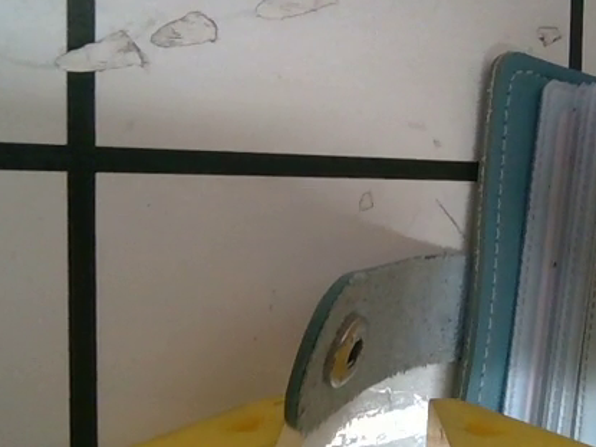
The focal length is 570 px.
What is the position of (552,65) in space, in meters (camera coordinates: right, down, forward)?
(0.054, -0.033, 0.115)

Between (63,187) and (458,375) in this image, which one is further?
(458,375)

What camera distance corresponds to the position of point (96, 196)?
90mm

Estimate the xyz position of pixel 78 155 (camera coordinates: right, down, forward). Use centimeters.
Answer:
(-3.3, -1.0, 8.9)

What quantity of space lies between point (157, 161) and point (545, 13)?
0.09 m

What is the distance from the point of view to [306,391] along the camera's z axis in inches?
3.86

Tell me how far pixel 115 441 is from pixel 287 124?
2.30 inches

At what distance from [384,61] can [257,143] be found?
0.03 m

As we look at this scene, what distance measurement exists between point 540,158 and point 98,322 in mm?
87

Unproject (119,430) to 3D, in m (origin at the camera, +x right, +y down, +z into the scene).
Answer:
(-0.028, 0.033, 0.093)

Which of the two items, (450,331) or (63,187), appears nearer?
(63,187)

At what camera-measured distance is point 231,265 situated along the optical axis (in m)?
0.10

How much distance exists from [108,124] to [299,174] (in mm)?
32

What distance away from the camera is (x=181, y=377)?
9.5 centimetres

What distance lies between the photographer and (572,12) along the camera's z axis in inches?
4.70

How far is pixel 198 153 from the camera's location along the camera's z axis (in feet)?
0.31

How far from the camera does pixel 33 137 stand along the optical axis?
8.6cm

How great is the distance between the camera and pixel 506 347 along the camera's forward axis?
0.365 feet

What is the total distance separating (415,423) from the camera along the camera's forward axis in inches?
4.37

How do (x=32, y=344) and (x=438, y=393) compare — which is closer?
(x=32, y=344)

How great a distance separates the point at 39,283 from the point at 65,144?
21mm
